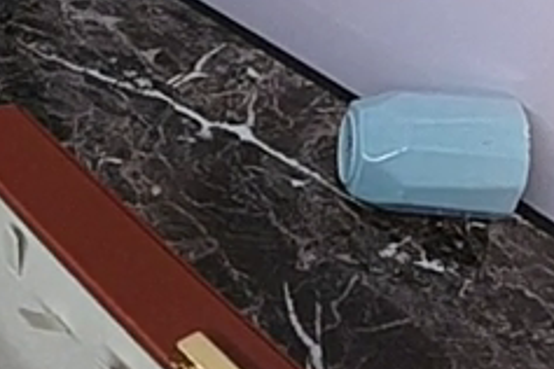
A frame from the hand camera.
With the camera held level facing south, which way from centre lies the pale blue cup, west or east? West.
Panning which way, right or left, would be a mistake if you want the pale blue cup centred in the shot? Left.
